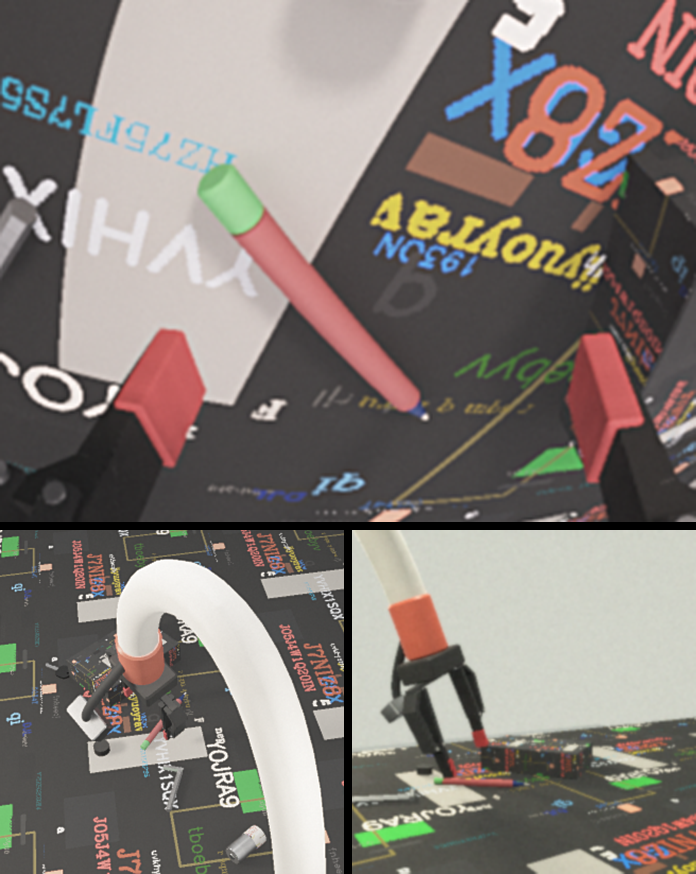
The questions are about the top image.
The pen @ x=300, y=282 has a depth from the camera of 12 cm.
The distance from the camera to the point at x=113, y=233 is 12 cm.
The Euclidean distance from the point at x=340, y=506 to the pen @ x=300, y=282 measures 19 cm.
